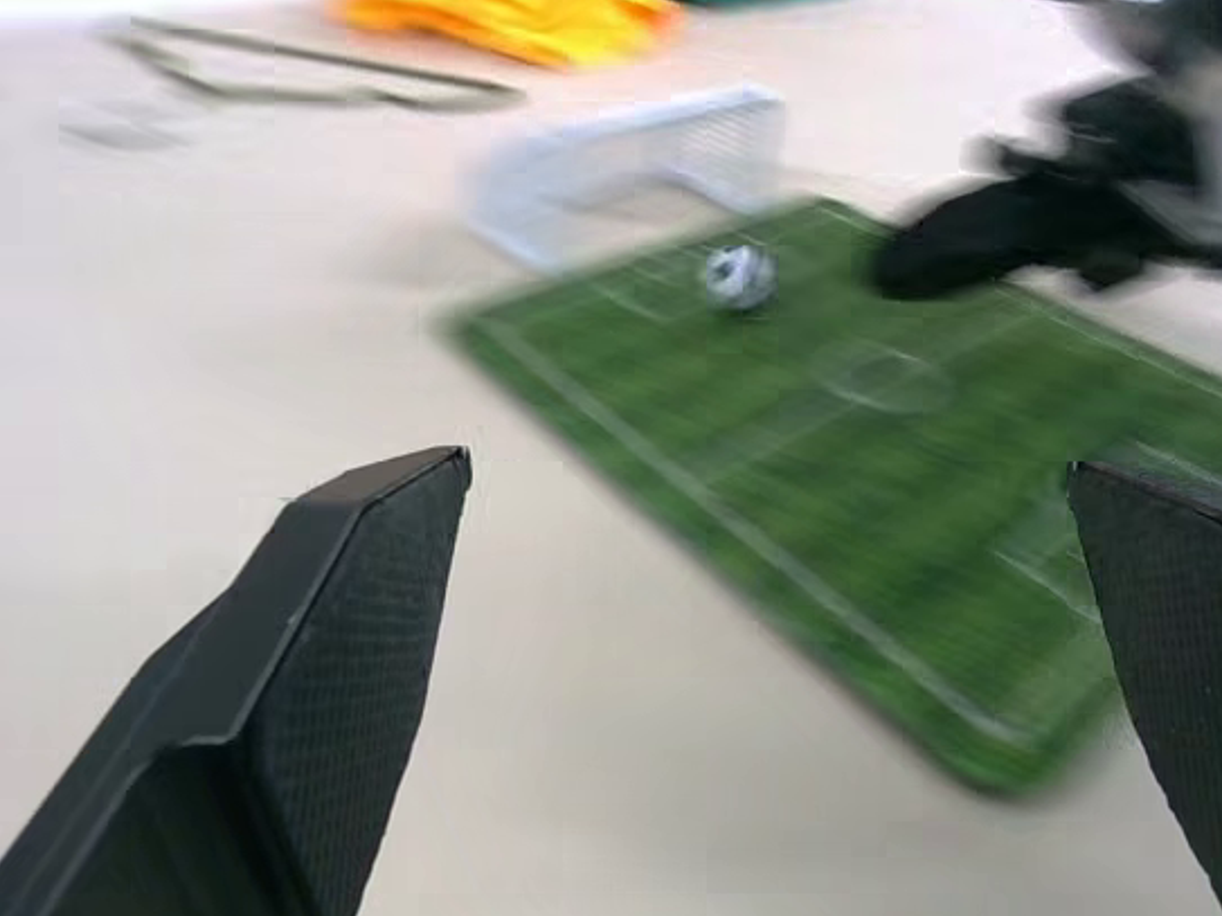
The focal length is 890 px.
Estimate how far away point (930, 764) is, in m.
0.18
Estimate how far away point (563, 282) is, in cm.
33.1
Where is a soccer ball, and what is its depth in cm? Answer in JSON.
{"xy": [739, 277], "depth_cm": 31.8}
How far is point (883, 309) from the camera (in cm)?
33.0
